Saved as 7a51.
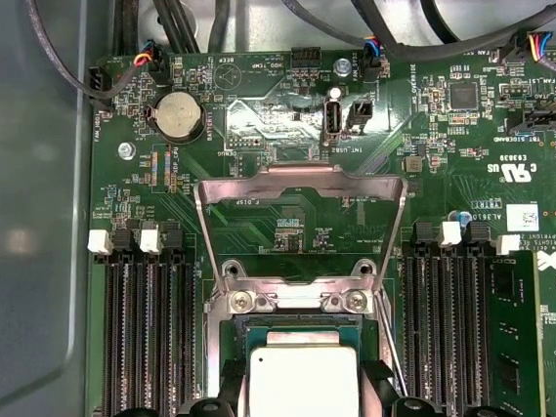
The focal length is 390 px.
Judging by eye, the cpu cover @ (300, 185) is 4 inches from the camera.
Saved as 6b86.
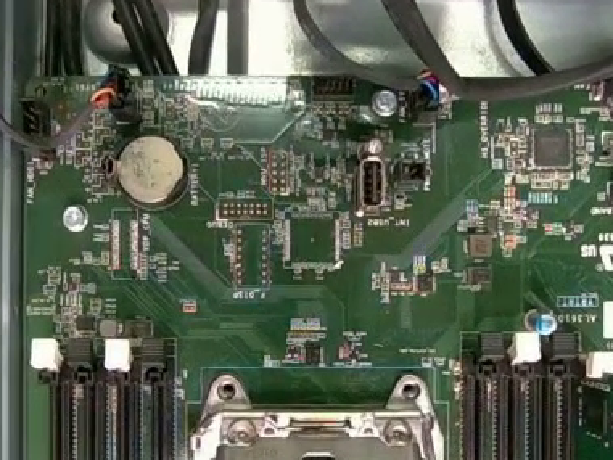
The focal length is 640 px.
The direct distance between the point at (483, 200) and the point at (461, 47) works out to 2 inches.
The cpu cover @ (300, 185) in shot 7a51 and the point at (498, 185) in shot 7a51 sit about 4 inches from each other.
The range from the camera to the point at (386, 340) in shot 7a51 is 6 inches.
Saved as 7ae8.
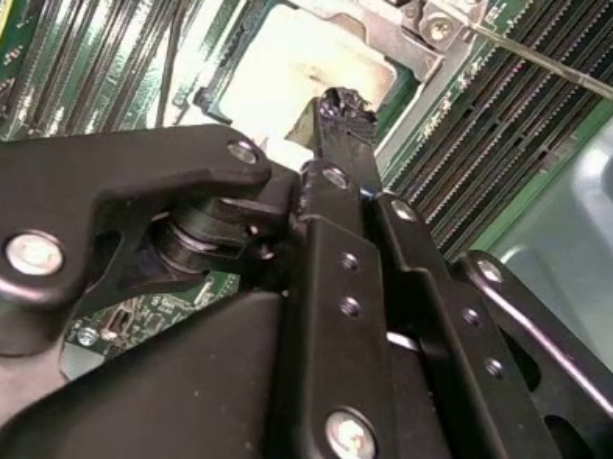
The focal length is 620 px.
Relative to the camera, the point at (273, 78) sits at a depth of 7 inches.
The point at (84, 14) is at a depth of 7 inches.
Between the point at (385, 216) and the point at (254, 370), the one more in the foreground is the point at (254, 370).
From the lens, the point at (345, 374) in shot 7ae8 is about 3 inches away.
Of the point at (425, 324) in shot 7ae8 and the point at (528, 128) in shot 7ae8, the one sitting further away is the point at (528, 128) in shot 7ae8.
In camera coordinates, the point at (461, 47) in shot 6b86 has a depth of 9 inches.
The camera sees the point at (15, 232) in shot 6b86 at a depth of 7 inches.
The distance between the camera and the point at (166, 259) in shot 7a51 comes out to 6 inches.
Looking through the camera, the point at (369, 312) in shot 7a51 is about 6 inches away.
